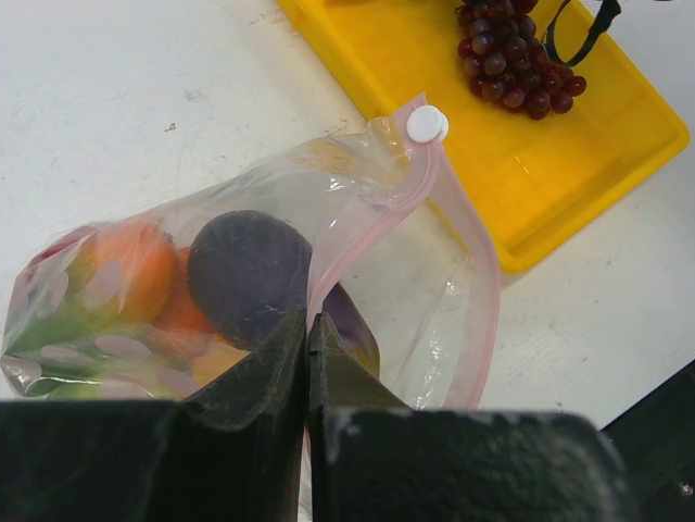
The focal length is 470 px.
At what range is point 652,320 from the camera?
462mm

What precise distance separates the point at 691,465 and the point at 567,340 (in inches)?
5.97

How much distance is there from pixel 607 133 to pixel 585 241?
12.5cm

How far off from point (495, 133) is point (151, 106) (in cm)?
33.2

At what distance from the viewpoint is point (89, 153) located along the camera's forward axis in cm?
39.4

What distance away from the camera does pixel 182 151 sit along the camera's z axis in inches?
16.19

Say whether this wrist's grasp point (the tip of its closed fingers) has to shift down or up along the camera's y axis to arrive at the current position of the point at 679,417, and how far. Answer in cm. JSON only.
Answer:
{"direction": "down", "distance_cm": 12.4}

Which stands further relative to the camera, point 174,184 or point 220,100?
point 220,100

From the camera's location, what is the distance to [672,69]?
55.6cm

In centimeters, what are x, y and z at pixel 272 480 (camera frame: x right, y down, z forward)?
(-1.1, 3.3, 6.9)

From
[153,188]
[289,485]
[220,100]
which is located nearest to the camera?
[289,485]

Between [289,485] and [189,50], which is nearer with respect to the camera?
[289,485]

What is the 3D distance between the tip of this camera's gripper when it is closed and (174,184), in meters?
0.301

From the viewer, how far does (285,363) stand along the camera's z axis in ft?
0.320

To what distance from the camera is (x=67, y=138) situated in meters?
0.393

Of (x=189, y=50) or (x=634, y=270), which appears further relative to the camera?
(x=634, y=270)

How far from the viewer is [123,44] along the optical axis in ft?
1.400

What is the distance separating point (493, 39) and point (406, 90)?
0.296 ft

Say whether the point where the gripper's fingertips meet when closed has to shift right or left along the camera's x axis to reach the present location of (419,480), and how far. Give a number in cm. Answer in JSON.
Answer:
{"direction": "right", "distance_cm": 1.6}

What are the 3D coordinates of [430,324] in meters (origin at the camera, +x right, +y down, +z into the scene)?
(0.072, 0.056, 0.415)

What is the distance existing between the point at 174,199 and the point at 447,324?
261 mm

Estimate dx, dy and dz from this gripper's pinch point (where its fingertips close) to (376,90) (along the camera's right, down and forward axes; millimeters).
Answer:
(36, -162, 249)

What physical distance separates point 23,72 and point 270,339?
434mm

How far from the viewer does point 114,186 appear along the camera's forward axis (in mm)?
391

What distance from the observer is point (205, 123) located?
42.2 centimetres

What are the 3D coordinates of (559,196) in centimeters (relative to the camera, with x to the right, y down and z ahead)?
(21.1, -6.4, 47.7)

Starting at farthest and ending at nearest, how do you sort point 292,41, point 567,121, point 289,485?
point 567,121 → point 292,41 → point 289,485
